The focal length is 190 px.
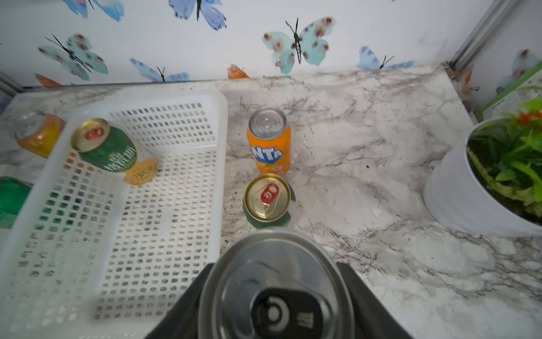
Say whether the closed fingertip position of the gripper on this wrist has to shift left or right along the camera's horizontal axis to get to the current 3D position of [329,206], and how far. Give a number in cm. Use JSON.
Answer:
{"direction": "right", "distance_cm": 9.7}

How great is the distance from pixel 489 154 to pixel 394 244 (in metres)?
0.156

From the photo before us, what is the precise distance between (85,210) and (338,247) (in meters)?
0.399

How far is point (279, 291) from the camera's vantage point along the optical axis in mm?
73

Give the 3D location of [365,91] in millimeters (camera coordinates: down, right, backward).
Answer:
(-159, 207, -422)

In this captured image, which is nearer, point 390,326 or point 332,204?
point 390,326

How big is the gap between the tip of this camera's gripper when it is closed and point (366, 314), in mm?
43

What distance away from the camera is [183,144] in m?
0.381

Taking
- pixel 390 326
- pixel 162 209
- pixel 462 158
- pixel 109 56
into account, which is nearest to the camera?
pixel 390 326

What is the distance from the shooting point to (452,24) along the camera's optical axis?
14.93 inches

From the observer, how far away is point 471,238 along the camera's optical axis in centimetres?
28.4

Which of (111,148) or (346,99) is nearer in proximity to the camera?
(111,148)

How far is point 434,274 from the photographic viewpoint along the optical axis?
268 millimetres

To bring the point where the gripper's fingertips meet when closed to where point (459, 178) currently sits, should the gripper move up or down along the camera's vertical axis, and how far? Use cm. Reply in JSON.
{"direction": "up", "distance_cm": 3.9}

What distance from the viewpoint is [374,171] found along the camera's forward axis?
34.1 centimetres

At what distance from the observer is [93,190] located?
31.0 cm

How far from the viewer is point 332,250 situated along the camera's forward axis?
0.959 ft

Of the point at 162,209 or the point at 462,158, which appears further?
the point at 162,209

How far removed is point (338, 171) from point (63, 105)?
0.684 m

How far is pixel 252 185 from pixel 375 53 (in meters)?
0.413

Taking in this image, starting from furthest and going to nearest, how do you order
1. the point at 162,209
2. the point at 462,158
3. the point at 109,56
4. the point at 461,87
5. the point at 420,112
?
the point at 109,56 → the point at 461,87 → the point at 420,112 → the point at 162,209 → the point at 462,158

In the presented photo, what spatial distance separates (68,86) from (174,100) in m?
0.475

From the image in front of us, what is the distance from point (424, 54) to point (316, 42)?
0.248 m

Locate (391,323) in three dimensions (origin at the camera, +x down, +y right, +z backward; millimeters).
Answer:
(47, 38, -61)

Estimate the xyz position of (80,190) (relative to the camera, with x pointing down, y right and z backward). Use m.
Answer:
(0.032, -0.296, -0.291)

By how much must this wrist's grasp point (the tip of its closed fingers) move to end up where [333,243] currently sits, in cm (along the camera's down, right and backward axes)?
(5.9, 9.5, -20.1)

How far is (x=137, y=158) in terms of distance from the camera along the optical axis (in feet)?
1.034
